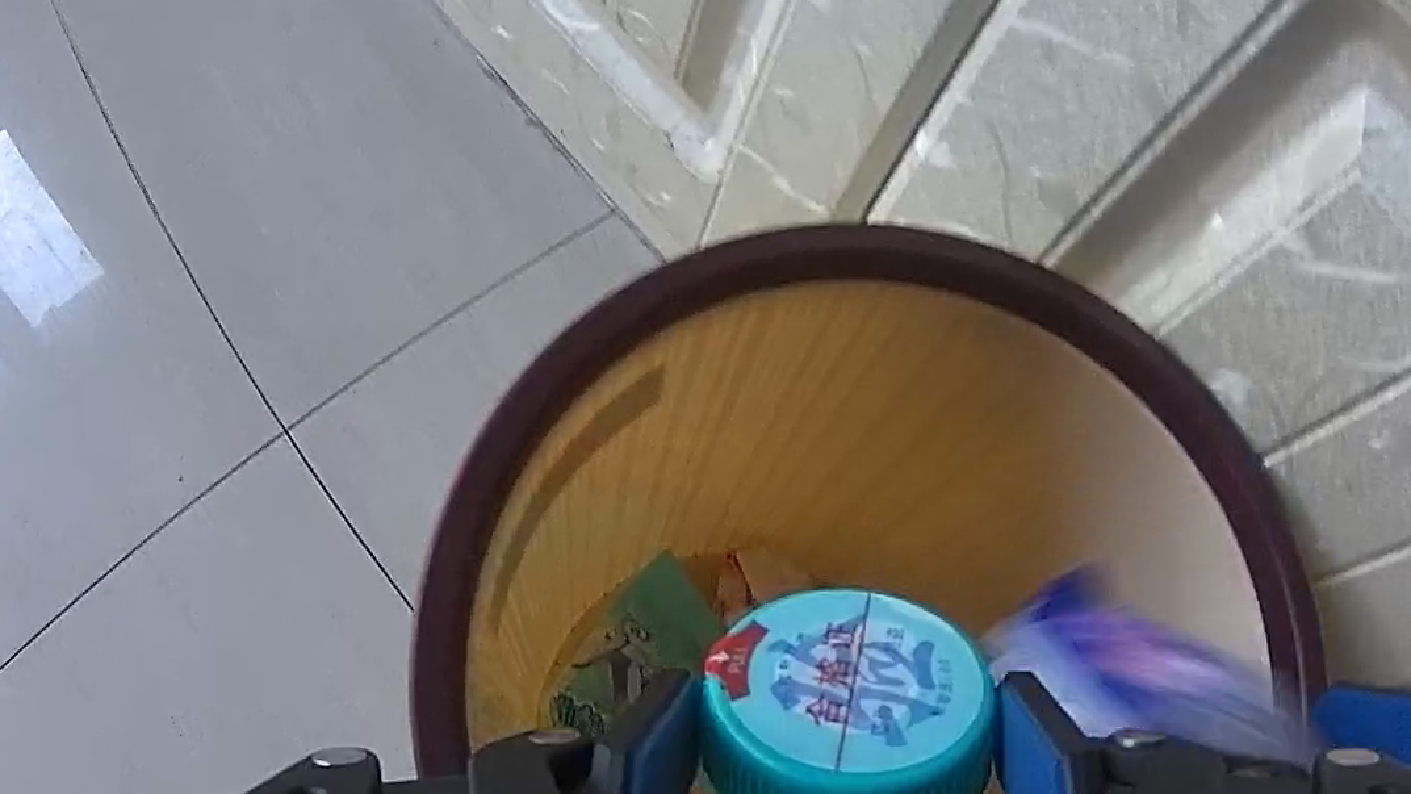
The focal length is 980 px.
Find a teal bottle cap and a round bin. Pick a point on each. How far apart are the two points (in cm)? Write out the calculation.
Teal bottle cap: at (846, 709), depth ≈ 13.7 cm
Round bin: at (926, 417), depth ≈ 33.9 cm
Gap in the image plane ≈ 5.8 cm
Depth gap = 33.9 - 13.7 = 20.2 cm
Total distance = √(gap in the image plane² + depth gap²) = √(5.8² + 20.2²) = 21.0 cm
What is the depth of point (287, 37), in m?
0.506
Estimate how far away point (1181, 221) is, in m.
0.256
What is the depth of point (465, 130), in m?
0.524
